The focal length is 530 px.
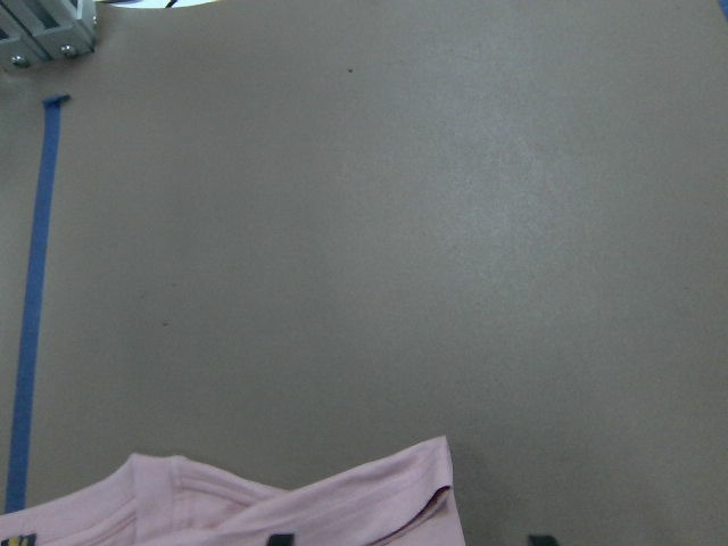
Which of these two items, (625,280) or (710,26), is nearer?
(625,280)

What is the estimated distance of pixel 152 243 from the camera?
0.930 feet

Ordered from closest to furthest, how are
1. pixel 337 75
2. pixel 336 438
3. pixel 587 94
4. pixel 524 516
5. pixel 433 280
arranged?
1. pixel 524 516
2. pixel 336 438
3. pixel 433 280
4. pixel 587 94
5. pixel 337 75

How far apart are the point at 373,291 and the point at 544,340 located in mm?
83

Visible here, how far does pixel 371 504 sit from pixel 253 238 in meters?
0.143

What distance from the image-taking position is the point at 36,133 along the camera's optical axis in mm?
322

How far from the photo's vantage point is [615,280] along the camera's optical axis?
246 millimetres

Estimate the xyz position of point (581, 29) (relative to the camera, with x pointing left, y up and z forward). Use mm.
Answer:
(-123, 138, 299)

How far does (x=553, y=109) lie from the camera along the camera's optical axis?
0.927ft

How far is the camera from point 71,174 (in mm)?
307

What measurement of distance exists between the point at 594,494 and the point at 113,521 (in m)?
0.208

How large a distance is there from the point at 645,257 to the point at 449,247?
91mm

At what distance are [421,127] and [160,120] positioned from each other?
0.508 feet

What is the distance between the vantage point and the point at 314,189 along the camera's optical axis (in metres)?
0.284

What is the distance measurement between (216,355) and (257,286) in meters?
0.039

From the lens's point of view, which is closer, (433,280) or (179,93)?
(433,280)

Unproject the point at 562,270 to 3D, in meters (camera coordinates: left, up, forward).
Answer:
(-0.094, 0.000, 0.251)

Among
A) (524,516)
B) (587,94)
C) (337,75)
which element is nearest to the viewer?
(524,516)

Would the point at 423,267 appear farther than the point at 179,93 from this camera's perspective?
No

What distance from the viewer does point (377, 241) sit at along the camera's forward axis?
26.9 centimetres

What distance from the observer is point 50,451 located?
0.250 meters

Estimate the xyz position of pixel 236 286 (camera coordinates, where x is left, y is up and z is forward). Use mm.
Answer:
(66, -8, 269)

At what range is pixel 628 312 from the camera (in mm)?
240
